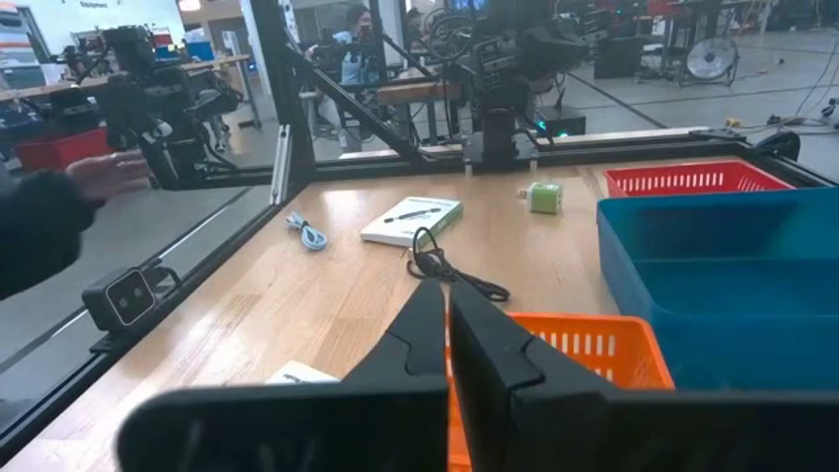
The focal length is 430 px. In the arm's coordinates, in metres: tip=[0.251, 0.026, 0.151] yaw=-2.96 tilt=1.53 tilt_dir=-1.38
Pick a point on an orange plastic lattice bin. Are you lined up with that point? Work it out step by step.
Orange plastic lattice bin: pixel (607, 341)
Going straight down, the gripper lands: below the picture
Offset right in the picture ≈ 0.094 m
Offset up in the picture ≈ 0.124 m
Picture right, in the arm's axes = (cos(yaw), sin(yaw)) = (cos(-2.96), sin(-2.96)) = (-0.984, -0.181)
Picture up, in the arm's axes = (-sin(yaw), cos(yaw)) = (0.181, -0.984)
Move = offset right × picture right + offset up × picture up = 0.094 × (-0.984, -0.181) + 0.124 × (0.181, -0.984) = (-0.070, -0.139) m
Target = tip + move = (0.251, 0.026) + (-0.070, -0.139) = (0.181, -0.113) m
Length of the move = √((-0.070)² + (-0.139)²) = 0.156 m
Lined up (within 0.02 m)? 0.156 ≥ 0.02, so no
